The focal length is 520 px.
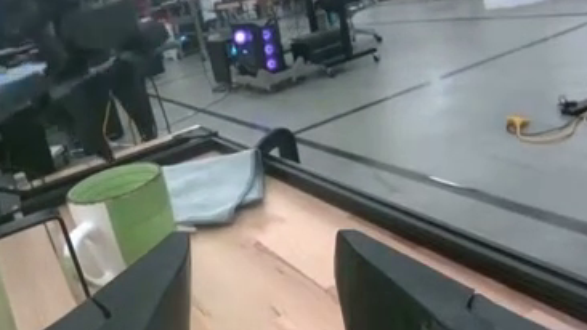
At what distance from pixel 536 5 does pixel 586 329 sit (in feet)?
19.88

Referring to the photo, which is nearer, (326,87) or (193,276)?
(193,276)

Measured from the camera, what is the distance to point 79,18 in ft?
1.33

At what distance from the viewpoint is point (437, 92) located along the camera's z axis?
3811 mm

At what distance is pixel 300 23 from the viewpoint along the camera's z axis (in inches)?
196.97

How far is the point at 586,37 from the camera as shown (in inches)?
169.69

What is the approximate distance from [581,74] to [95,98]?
3726 mm

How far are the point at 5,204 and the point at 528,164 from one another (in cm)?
236.4

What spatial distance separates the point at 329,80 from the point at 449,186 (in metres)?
2.39

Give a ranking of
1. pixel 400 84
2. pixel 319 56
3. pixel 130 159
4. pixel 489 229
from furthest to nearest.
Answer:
pixel 319 56, pixel 400 84, pixel 489 229, pixel 130 159

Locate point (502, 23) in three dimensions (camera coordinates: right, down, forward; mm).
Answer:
(2000, -1384, 5394)

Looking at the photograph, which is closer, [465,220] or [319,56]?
[465,220]

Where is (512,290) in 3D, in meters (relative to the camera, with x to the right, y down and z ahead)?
(0.151, 0.088, 0.393)

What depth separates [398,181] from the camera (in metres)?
2.63

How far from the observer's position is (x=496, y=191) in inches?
92.87

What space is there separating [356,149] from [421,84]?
1.25 m

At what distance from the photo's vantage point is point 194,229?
0.57 metres

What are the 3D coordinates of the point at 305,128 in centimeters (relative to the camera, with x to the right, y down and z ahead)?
(6.6, -24.6, 359.4)

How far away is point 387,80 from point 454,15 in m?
2.13

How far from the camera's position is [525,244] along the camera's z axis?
196.4cm

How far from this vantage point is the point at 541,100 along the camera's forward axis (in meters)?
3.30

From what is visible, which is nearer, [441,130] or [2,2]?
[2,2]

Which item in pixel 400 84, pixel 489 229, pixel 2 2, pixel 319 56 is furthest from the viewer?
pixel 319 56
